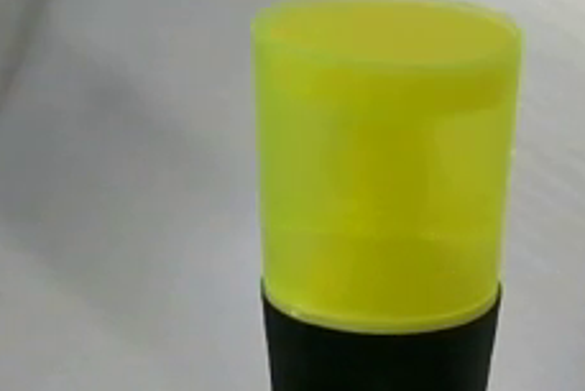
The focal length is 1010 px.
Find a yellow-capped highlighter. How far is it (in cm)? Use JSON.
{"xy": [384, 93], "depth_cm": 9.5}
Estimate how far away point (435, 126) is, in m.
0.098
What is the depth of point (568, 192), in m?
0.271
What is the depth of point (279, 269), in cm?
11.2
